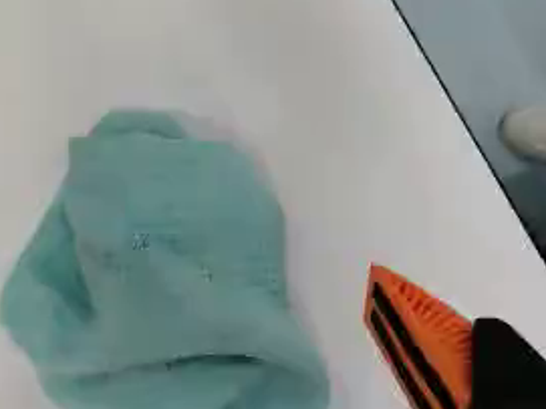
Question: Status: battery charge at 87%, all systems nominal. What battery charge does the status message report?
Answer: The reported battery charge is 87%.

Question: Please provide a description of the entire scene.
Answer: A crumpled blue-green cloth lies on a plain white surface, occupying the left side of the view. An orange gripper finger with black parts extends in from the lower right. Beyond the dark edge of the surface, a grey-blue area with a pale, rounded object is partly visible at the upper right.

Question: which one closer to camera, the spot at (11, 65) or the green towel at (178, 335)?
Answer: green towel at (178, 335)

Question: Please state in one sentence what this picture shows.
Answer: The picture shows a crumpled teal cloth on a white surface, with an orange and black gripper finger at the lower right.

